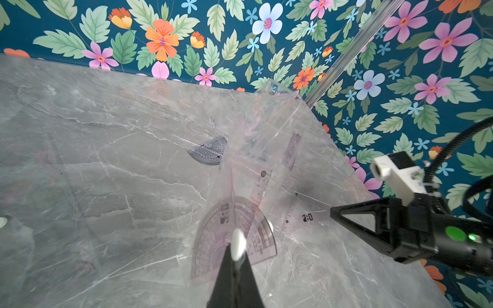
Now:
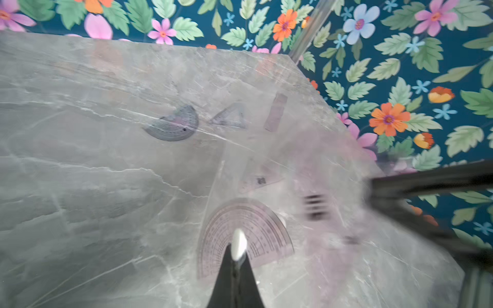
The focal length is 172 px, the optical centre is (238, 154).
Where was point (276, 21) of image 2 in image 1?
[296, 74]
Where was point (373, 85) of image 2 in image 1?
[379, 137]
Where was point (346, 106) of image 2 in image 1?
[354, 151]
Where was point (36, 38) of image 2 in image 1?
[119, 76]
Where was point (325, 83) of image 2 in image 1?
[336, 128]
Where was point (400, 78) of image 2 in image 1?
[403, 134]
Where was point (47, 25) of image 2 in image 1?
[125, 66]
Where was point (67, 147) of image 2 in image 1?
[136, 160]
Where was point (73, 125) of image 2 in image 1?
[140, 144]
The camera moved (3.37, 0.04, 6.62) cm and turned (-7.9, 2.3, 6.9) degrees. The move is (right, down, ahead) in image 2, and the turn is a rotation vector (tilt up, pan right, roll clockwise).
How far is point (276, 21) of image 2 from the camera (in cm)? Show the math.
Same point in image 1: (296, 74)
Lens distortion: small, but non-square pixels can throw off triangulation
Estimated depth ≈ 51.6 cm
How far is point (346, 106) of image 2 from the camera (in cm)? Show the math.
Same point in image 1: (354, 151)
Lens distortion: small
Corrected for the turn = (354, 151) rotated by (7.9, -2.3, -6.9) degrees = (344, 114)
Shift in y = 114 − 106 = 8 px, too small to triangulate
Estimated depth ≈ 57.0 cm
